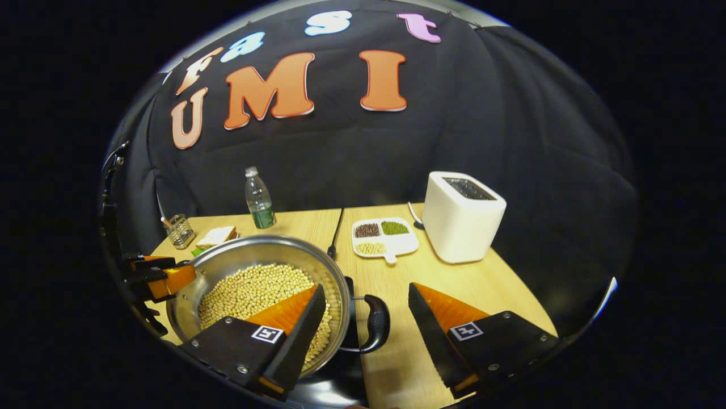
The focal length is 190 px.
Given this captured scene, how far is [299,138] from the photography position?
1.726 ft

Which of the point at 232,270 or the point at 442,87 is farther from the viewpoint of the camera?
the point at 442,87

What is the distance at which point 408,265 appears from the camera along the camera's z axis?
0.341 metres

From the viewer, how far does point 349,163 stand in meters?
0.592

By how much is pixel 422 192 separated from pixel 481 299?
50.3 cm

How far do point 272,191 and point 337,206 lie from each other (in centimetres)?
26.1

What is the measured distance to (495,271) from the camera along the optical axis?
27.8 cm

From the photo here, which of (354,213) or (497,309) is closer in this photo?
(497,309)

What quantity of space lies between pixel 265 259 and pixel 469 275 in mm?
380

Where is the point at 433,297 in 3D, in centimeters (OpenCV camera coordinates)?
(4.8, 7.1, 10.8)

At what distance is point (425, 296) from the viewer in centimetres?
11.1

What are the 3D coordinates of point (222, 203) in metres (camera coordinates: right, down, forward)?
(-0.632, -0.025, 0.620)

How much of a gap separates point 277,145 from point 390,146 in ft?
1.253

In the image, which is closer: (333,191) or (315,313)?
(315,313)

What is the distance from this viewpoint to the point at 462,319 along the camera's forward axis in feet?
0.242

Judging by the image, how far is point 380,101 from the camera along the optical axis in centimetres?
47.7

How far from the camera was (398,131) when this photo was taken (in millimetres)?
539
